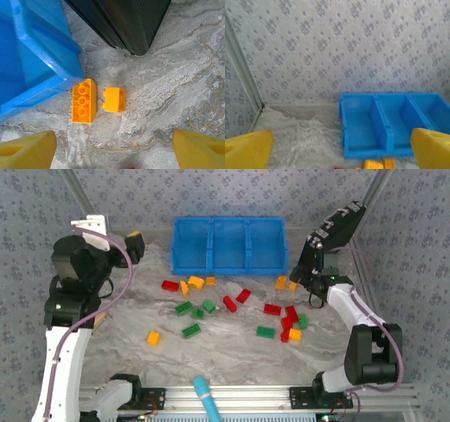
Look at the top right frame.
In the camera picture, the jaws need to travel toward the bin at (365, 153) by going down.
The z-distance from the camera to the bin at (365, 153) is 45.1 cm.
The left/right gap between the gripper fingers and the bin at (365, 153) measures 8.3 cm to the right.
